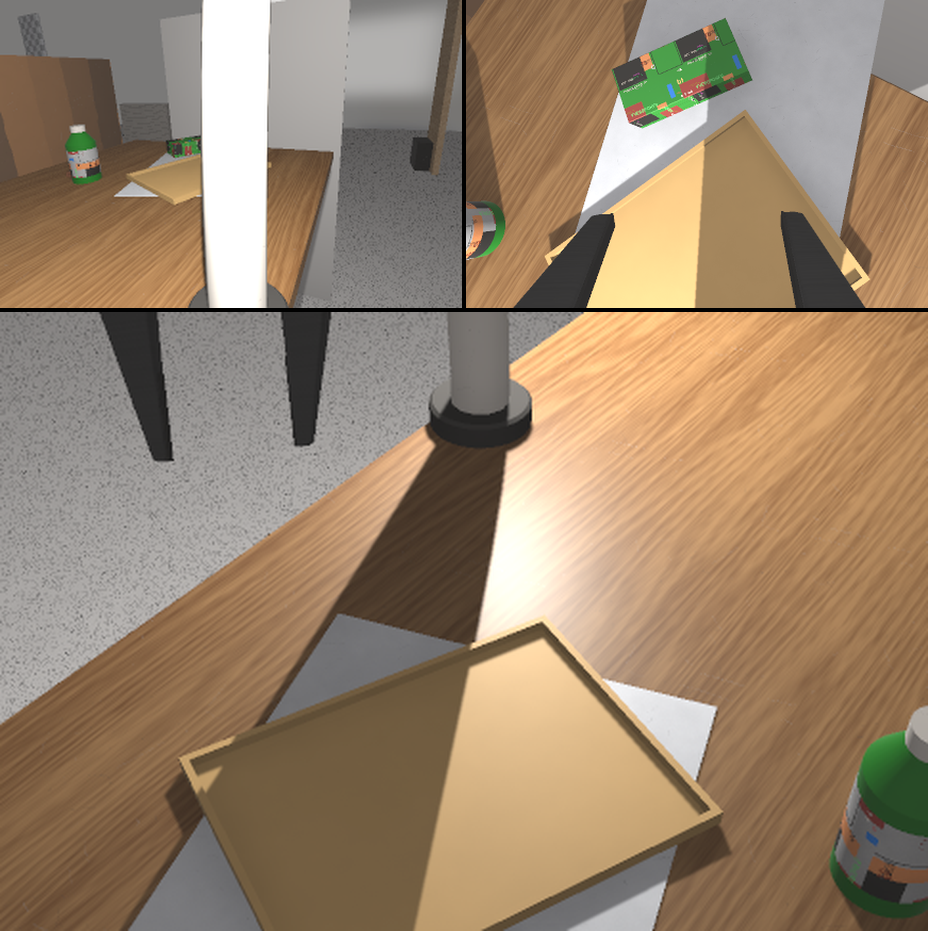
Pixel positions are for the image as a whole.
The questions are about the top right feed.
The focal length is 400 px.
> How far is the box from where the fingertips are?
Options: 11.7 inches | 6.0 inches
11.7 inches
